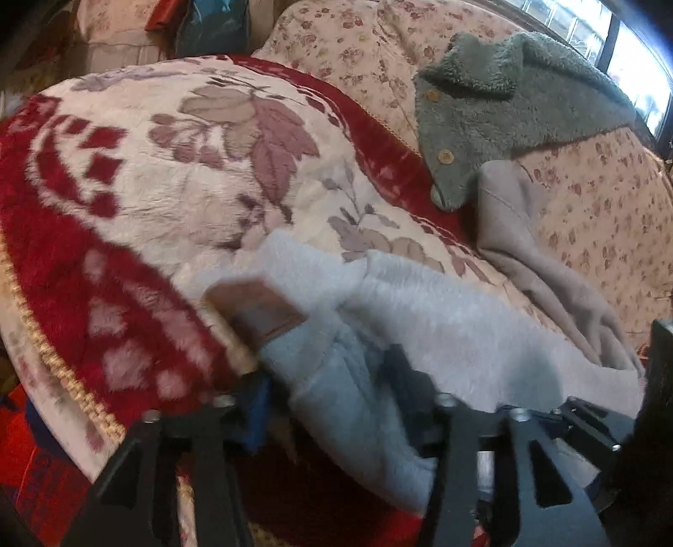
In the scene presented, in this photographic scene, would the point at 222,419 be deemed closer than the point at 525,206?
Yes

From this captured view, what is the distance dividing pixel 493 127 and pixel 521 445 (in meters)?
0.46

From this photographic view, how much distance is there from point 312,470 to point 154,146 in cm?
21.7

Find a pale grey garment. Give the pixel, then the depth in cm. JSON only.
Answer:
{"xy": [539, 269], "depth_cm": 29.3}

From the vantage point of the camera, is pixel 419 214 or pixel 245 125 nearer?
pixel 245 125

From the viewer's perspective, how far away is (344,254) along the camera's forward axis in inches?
9.12

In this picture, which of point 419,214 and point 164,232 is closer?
point 164,232

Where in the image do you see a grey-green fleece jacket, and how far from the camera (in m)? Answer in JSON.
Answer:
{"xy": [505, 105], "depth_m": 0.300}

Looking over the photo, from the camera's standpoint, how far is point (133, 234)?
4.29 inches

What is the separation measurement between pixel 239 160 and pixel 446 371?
205mm

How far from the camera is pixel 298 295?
12.8 cm

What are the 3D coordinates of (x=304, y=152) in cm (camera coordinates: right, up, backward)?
(-3.1, 13.5, -24.0)

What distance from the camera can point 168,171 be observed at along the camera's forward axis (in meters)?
0.13

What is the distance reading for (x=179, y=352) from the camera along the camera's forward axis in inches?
4.86

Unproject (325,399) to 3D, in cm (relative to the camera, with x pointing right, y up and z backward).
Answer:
(-0.4, -4.7, -9.8)

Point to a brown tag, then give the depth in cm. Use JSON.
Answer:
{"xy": [257, 312], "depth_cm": 11.9}

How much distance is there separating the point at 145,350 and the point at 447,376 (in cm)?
16.8

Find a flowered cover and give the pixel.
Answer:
(610, 211)

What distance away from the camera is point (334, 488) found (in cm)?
10.3

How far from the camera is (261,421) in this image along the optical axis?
80 mm

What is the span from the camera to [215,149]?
0.519 ft

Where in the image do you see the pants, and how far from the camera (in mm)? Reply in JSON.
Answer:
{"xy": [421, 337], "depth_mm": 134}
